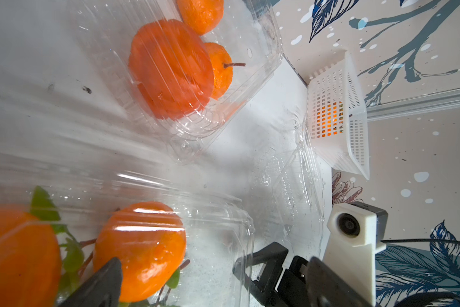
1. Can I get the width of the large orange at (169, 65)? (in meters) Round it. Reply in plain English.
In reality, the large orange at (169, 65) is 0.06 meters wide.
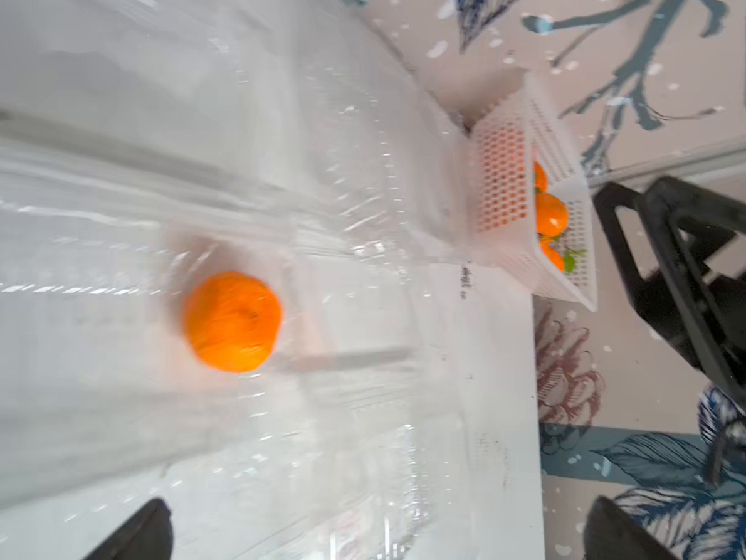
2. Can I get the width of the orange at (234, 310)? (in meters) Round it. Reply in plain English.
In reality, the orange at (234, 310) is 0.06 meters wide.
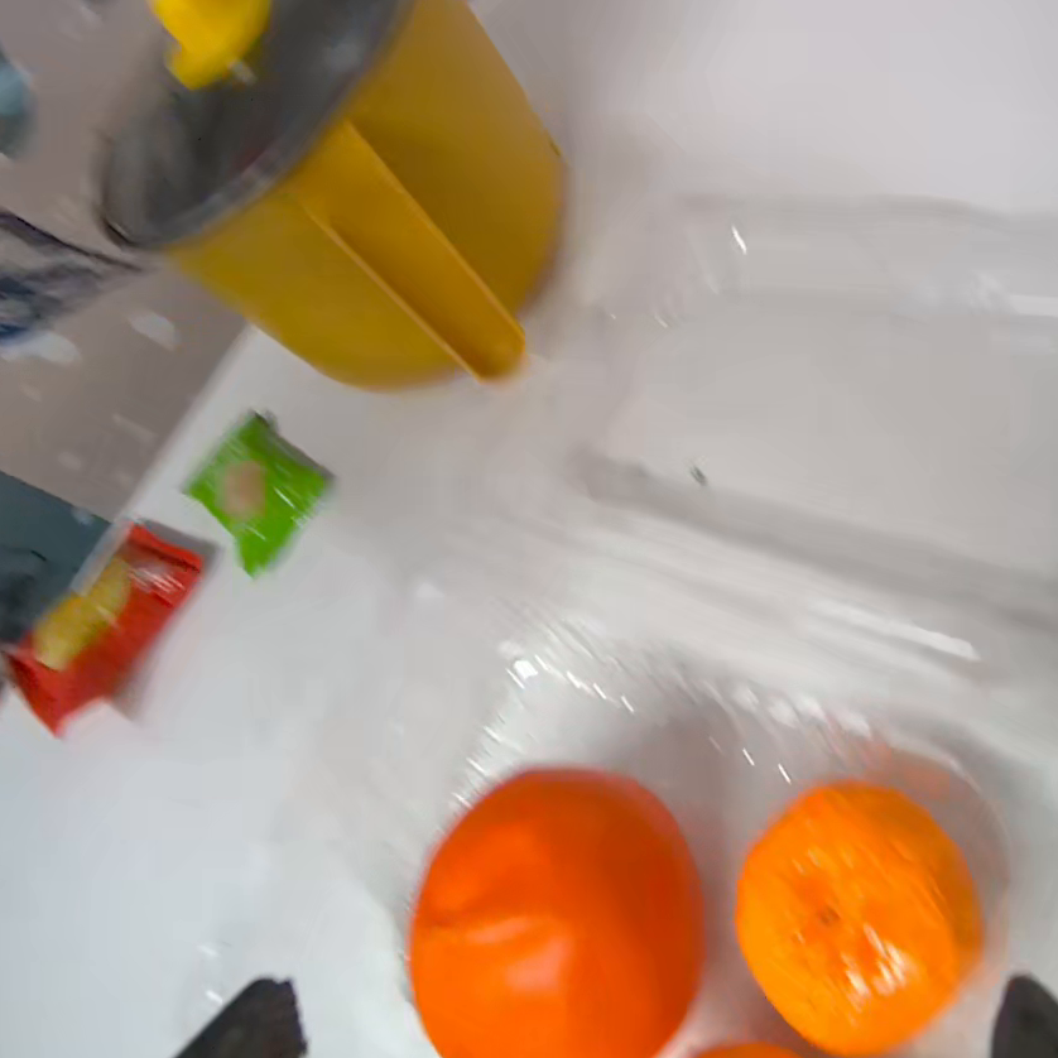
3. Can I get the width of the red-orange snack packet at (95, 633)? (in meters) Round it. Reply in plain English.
In reality, the red-orange snack packet at (95, 633) is 0.05 meters wide.
